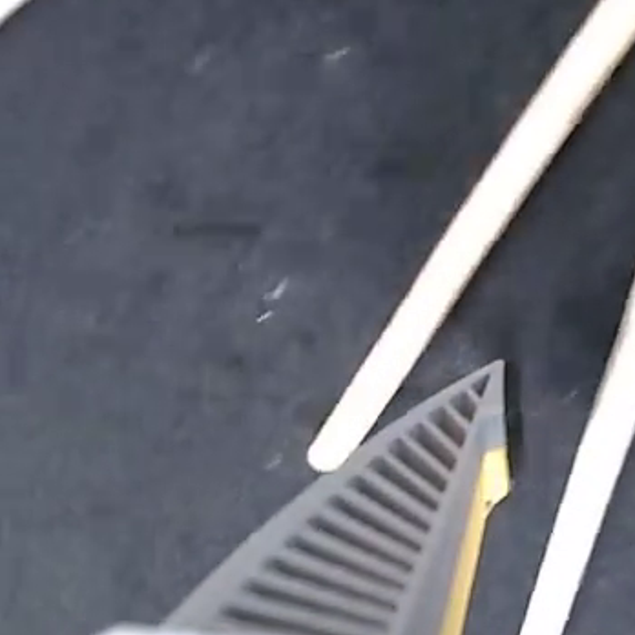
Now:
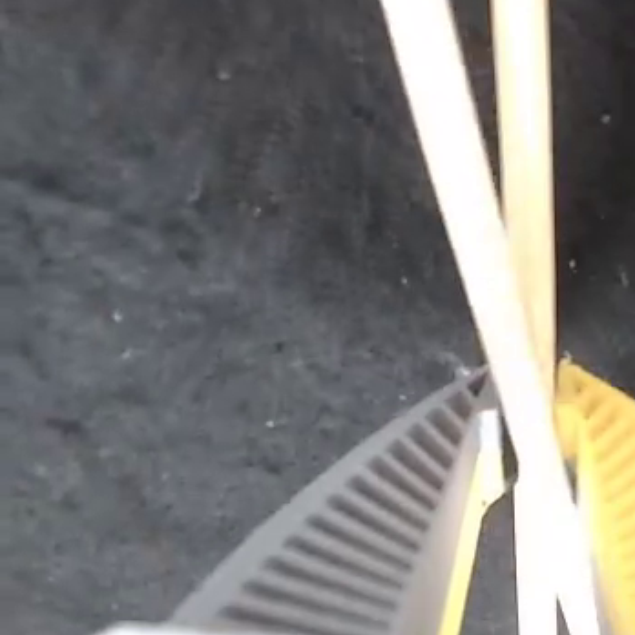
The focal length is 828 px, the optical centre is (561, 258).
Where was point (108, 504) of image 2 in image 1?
hidden
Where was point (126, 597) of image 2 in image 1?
out of view
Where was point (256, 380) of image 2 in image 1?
hidden
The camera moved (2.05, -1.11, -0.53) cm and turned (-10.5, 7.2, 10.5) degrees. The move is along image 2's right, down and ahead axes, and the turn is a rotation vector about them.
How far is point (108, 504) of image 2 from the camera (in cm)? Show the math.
Match in image 1: hidden, so can't triangulate
Estimated depth ~ 15.0 cm
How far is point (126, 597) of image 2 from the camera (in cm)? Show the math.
Match in image 1: out of view, so can't triangulate
Estimated depth ~ 16.1 cm
